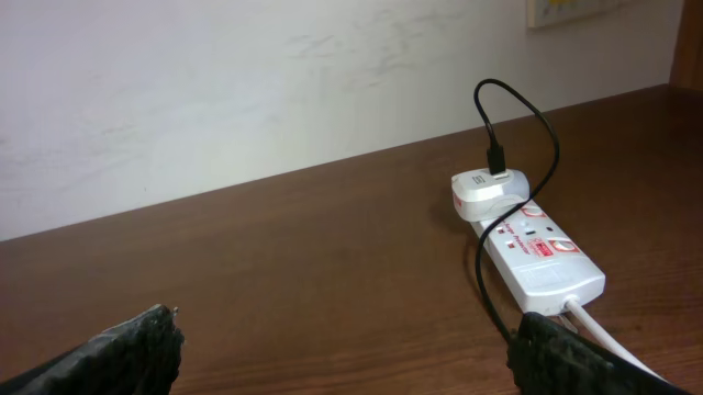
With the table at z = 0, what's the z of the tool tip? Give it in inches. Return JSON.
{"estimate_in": 6.7}
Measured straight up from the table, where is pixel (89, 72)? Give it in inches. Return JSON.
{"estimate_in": 9.3}
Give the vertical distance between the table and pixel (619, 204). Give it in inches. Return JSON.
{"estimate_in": 0.0}
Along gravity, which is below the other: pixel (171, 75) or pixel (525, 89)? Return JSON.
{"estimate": "pixel (525, 89)"}
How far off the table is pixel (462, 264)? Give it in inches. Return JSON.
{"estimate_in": 0.0}
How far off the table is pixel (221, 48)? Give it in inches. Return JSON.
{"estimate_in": 8.8}
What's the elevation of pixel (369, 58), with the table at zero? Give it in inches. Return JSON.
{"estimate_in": 6.1}
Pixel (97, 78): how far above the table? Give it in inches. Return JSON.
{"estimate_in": 8.9}
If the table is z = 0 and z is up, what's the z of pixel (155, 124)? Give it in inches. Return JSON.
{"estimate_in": 5.4}
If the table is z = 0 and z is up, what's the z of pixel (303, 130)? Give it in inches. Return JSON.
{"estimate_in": 2.7}
